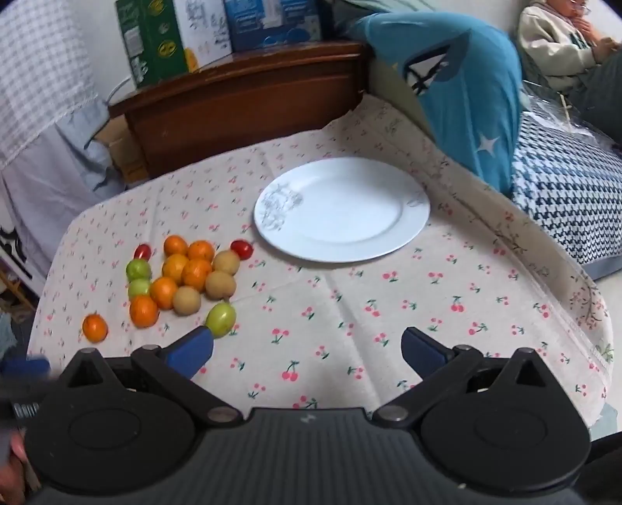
Q: What's the z-distance of pixel (265,271) from the camera? Tell me briefly.
A: Along the camera's viewing axis, pixel (265,271) is 28.7 cm out.
Q: Can you tell if pixel (304,108) is closer to the camera than pixel (373,142)?
A: no
Q: i need the depth for pixel (296,238)
Tell me briefly.
A: In this image, the depth of pixel (296,238) is roughly 30.0 cm.
Q: I wonder if pixel (81,347) is further away from the camera than pixel (167,220).
A: no
